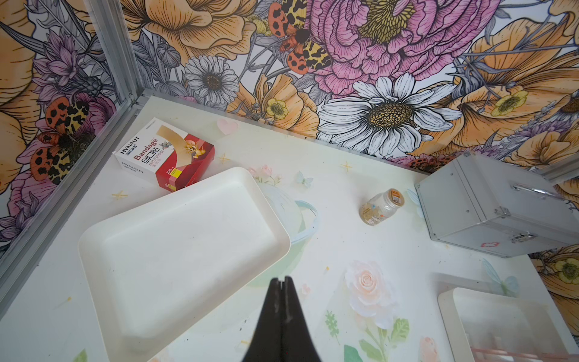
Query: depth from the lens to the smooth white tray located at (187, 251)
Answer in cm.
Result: ~34.3 cm
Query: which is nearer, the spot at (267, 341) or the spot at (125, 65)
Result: The spot at (267, 341)
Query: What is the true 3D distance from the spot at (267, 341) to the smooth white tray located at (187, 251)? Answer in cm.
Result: ~33.0 cm
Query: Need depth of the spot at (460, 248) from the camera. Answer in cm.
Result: ~53.5 cm
